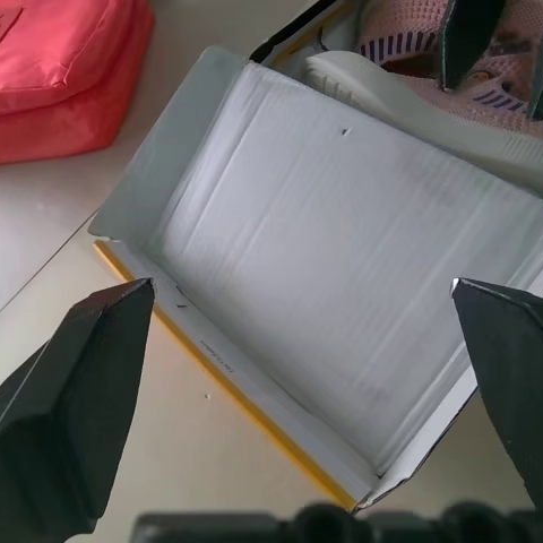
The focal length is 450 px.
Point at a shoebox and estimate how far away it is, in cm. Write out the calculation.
Position in the image: (302, 234)
Endpoints: (210, 372), (419, 140)
Apparent size = sqrt((419 - 210)^2 + (372 - 140)^2) = 312 px
Physical size: about 14.3 cm
Depth = focal length * physical size / apparent size = 450 * 14.3 / 312 = 20.6 cm
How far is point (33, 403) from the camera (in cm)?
6.0
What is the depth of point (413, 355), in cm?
19.3
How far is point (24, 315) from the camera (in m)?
0.275
